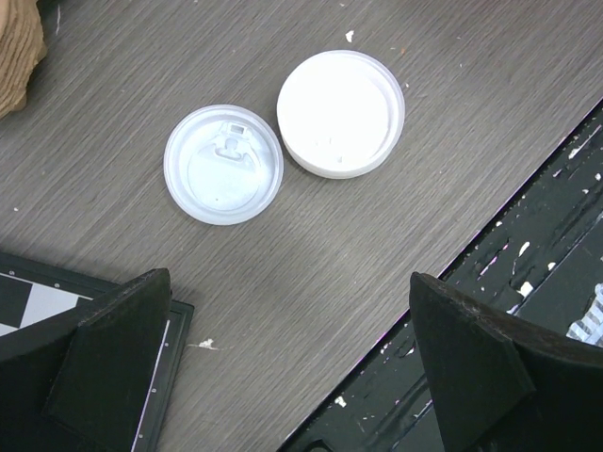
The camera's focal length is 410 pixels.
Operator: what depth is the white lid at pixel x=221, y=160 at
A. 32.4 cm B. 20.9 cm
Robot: A.
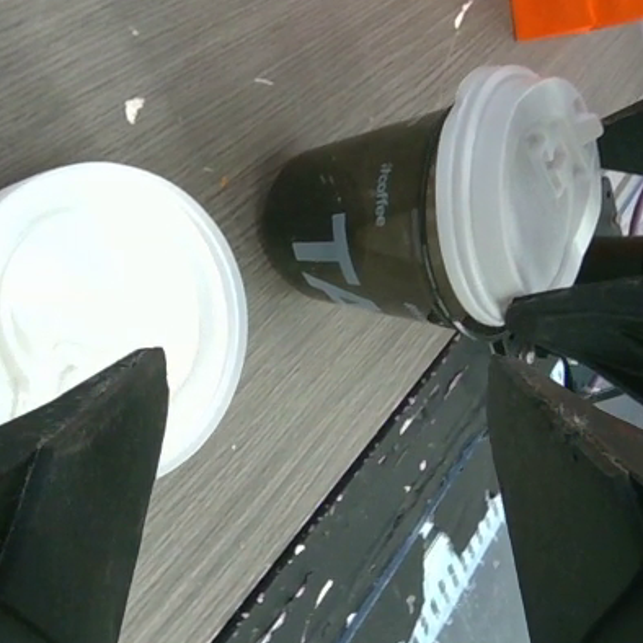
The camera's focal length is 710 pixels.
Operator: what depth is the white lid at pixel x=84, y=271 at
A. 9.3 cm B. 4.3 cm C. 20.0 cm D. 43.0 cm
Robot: C.
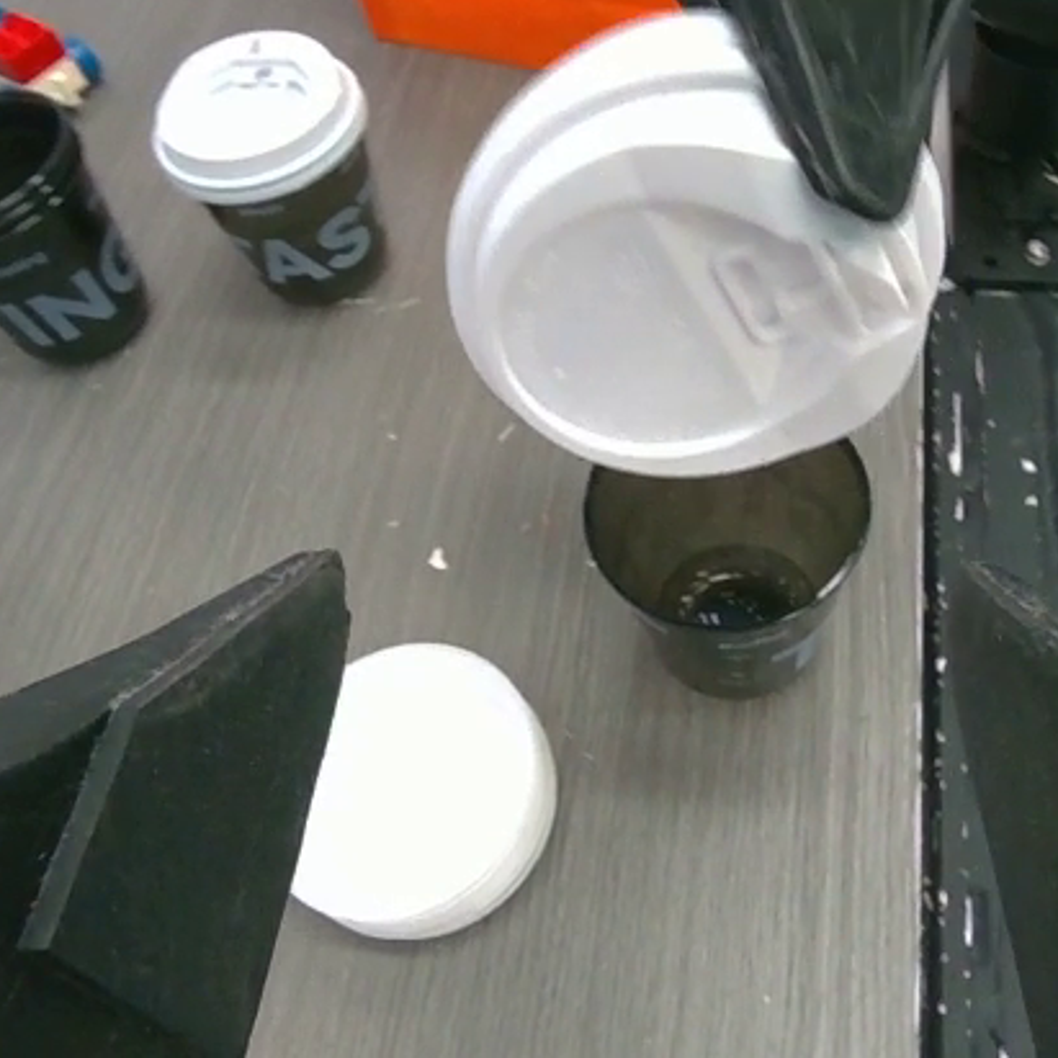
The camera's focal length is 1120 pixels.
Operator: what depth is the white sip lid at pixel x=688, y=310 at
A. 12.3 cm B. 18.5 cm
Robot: B.
